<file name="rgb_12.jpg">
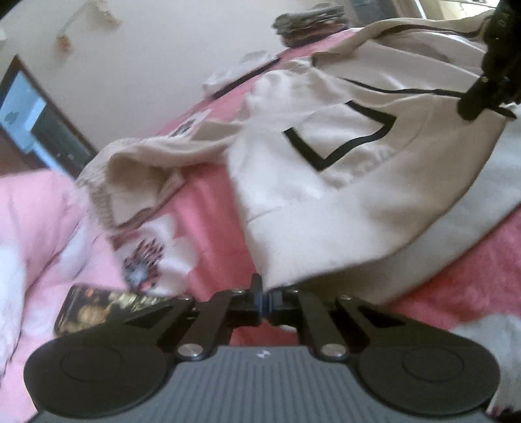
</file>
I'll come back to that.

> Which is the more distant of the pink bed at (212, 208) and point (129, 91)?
point (129, 91)
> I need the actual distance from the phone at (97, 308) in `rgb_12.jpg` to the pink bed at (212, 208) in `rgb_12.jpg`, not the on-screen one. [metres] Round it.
0.19 meters
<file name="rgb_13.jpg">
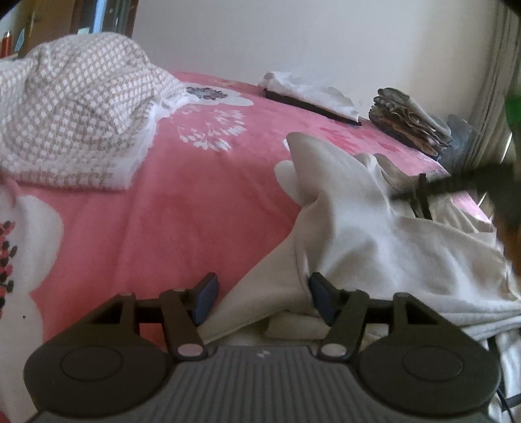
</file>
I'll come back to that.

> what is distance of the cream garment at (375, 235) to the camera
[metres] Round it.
0.20 meters
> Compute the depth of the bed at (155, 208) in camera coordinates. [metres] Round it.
0.19 meters
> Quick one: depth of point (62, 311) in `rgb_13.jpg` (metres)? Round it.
0.10 meters
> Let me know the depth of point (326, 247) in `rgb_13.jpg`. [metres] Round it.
0.16 meters
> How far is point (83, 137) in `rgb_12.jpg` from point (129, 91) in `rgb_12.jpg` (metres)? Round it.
0.60 meters
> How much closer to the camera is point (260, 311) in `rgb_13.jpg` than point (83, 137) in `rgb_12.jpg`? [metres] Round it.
1.44 meters
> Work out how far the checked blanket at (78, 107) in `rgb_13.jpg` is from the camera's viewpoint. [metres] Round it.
0.21 meters
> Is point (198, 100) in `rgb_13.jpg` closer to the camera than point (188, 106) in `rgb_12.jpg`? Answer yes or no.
yes
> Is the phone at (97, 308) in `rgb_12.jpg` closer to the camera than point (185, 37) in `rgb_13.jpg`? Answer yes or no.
yes
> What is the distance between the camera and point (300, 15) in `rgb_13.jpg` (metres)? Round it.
1.08 meters
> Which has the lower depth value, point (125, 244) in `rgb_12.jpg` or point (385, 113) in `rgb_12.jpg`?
point (385, 113) in `rgb_12.jpg`
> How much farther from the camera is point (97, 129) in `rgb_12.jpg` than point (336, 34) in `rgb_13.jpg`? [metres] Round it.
0.44 meters
